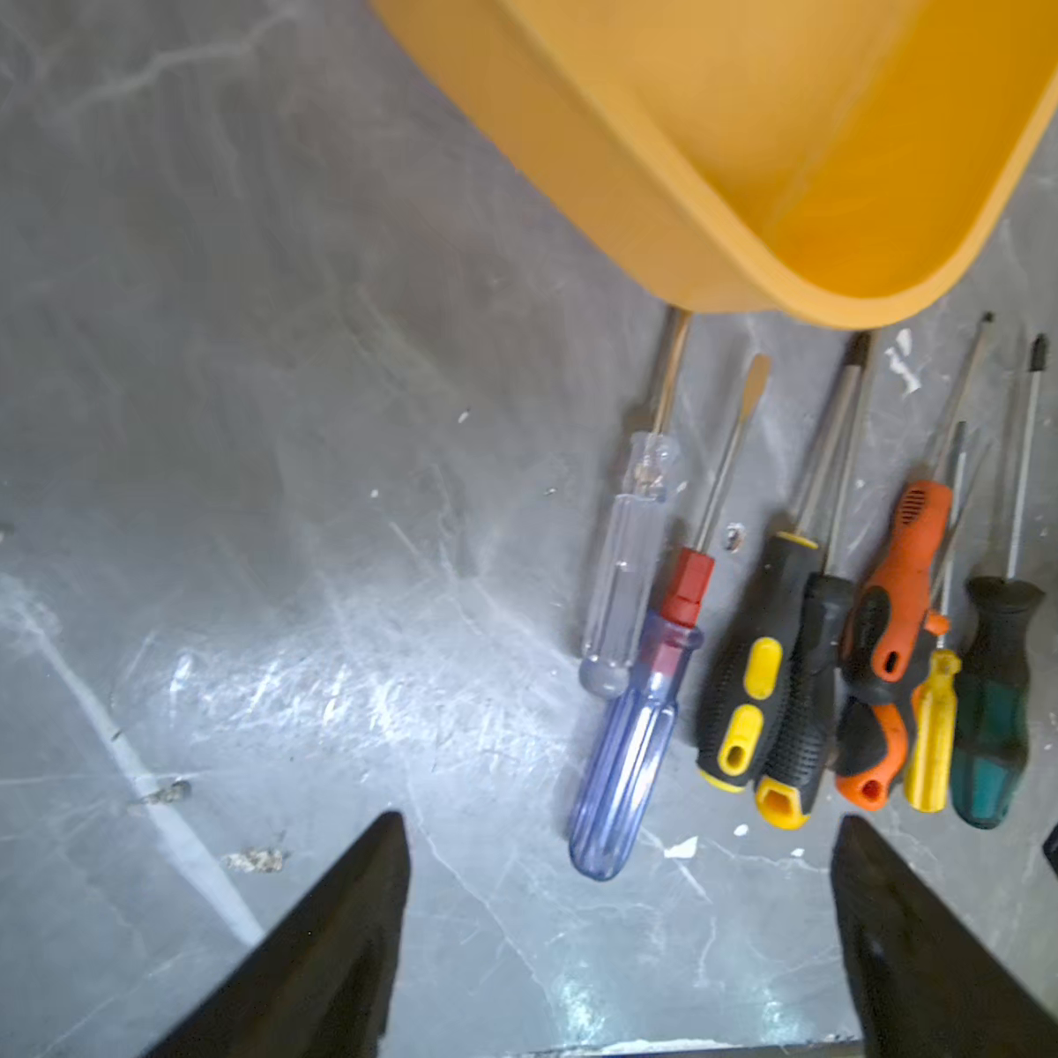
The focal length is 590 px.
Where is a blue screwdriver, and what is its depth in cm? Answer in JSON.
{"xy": [633, 743], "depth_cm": 18.8}
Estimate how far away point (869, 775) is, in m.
0.24
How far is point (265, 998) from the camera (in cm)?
6.1
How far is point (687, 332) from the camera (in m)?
0.19
